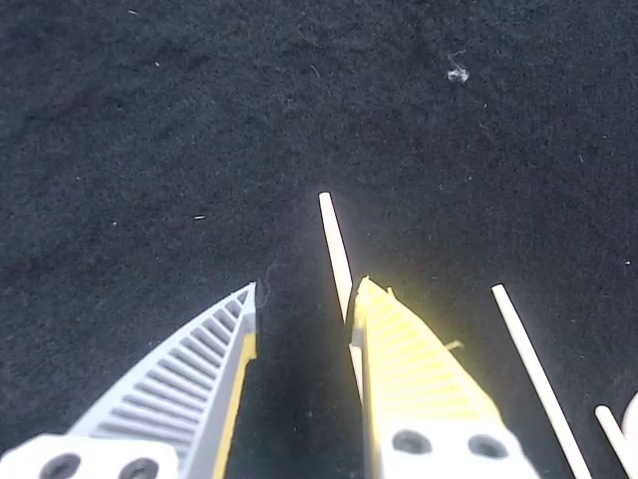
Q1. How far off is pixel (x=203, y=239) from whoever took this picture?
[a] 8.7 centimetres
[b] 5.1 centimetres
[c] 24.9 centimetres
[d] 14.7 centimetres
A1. [d] 14.7 centimetres

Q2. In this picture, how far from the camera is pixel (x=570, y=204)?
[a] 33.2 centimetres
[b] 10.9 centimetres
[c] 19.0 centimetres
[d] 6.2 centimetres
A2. [c] 19.0 centimetres

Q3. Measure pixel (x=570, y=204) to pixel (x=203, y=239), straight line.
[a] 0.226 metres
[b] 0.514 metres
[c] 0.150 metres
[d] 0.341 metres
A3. [c] 0.150 metres

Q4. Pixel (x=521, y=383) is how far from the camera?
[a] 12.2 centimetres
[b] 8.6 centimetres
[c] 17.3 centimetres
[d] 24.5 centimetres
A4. [c] 17.3 centimetres

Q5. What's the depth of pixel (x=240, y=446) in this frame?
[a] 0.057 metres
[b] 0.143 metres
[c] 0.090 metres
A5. [b] 0.143 metres

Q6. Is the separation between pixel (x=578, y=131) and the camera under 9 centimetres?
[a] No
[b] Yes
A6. [a] No

